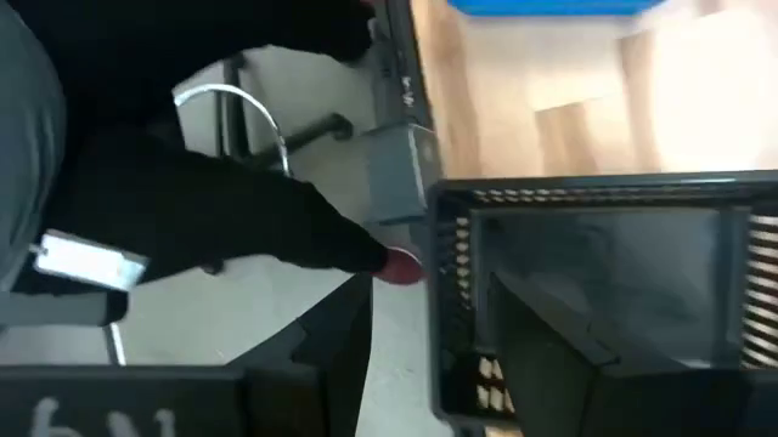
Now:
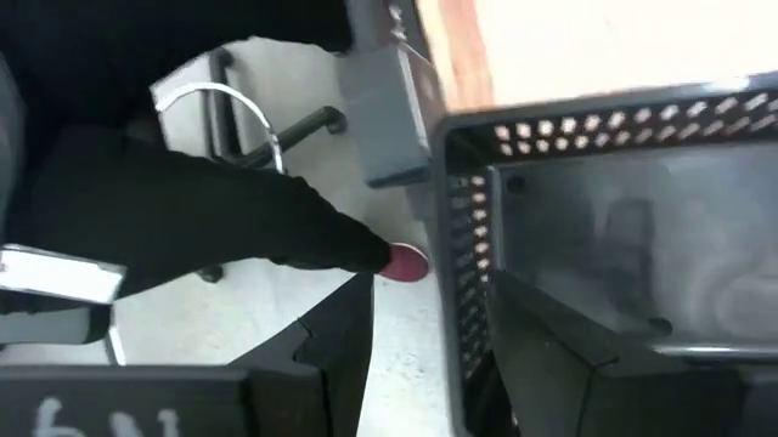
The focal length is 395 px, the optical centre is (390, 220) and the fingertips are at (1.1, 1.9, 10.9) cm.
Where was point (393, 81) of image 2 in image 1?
[401, 151]
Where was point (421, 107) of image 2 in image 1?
[421, 171]
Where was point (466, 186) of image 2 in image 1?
[452, 226]
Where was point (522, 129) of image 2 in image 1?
[500, 191]
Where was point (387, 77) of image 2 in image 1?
[396, 147]
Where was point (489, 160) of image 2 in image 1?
[472, 206]
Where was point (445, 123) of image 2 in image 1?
[439, 185]
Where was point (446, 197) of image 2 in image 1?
[435, 236]
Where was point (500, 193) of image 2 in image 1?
[479, 230]
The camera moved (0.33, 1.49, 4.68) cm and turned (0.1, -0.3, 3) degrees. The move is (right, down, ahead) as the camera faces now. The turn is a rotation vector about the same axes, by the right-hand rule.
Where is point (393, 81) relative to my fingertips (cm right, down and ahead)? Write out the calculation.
Same point in image 1: (401, 151)
Lens distortion: small
Without the rotation = (401, 151) rotated by (-0.1, 0.3, -3) degrees = (399, 151)
Parallax in y = 151 - 81 = 70 px
Pixels from centre = 151 - 220 = -69 px
Depth = (focal length * move down - pixels from centre * move ahead) / parallax = (395 * 1.49 - (-69) * 4.68) / 70 = (588.55 - (-322.92)) / 70 = 911.47 / 70 = 13.0 cm
Right of the camera = (x - centre x) * depth / focal length = (393 - 390) * 13.0 / 395 = 0.1 cm
Down from the camera = (y - centre y) * depth / focal length = (81 - 220) * 13.0 / 395 = -4.6 cm
Offset = (right, down, depth) - fingertips = (0.1, -4.6, 13.0) - (1.1, 1.9, 10.9) = (-1.0, -6.5, 2.1) cm
Between the fingers? no
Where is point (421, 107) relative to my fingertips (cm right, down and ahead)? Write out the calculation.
Same point in image 1: (421, 171)
Lens distortion: small
Without the rotation = (421, 171) rotated by (-0.1, 0.3, -3) degrees = (420, 170)
Parallax in y = 170 - 107 = 63 px
Pixels from centre = 170 - 220 = -50 px
Depth = (focal length * move down - pixels from centre * move ahead) / parallax = (395 * 1.49 - (-50) * 4.68) / 63 = (588.55 - (-234)) / 63 = 822.55 / 63 = 13.1 cm
Right of the camera = (x - centre x) * depth / focal length = (421 - 390) * 13.1 / 395 = 1.0 cm
Down from the camera = (y - centre y) * depth / focal length = (107 - 220) * 13.1 / 395 = -3.7 cm
Offset = (right, down, depth) - fingertips = (1.0, -3.7, 13.1) - (1.1, 1.9, 10.9) = (-0.1, -5.6, 2.2) cm
Between the fingers? no
